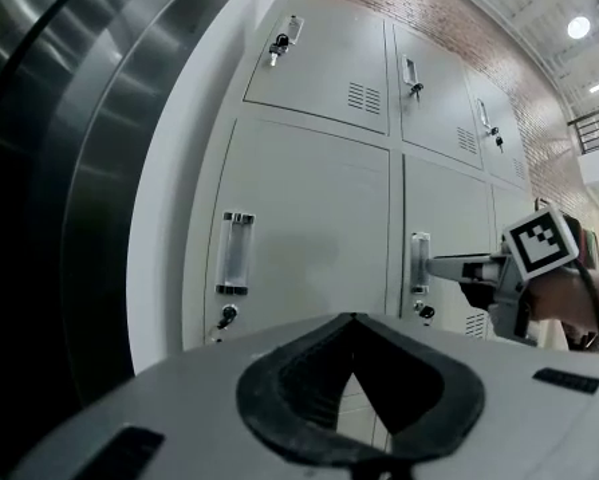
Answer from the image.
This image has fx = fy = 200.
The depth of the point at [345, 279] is 28.7 centimetres.
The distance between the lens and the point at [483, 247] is 33.0 centimetres.
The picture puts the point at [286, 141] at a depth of 28.7 centimetres.
